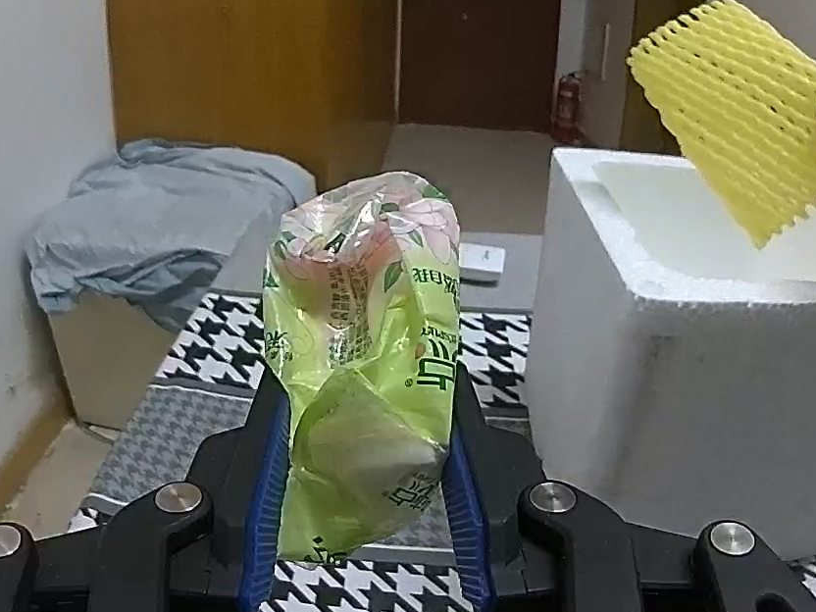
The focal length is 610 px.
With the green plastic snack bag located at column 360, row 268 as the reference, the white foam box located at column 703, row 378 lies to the right in the picture.
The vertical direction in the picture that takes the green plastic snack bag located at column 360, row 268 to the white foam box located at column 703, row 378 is down.
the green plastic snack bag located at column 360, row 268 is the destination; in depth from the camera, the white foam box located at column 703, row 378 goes closer
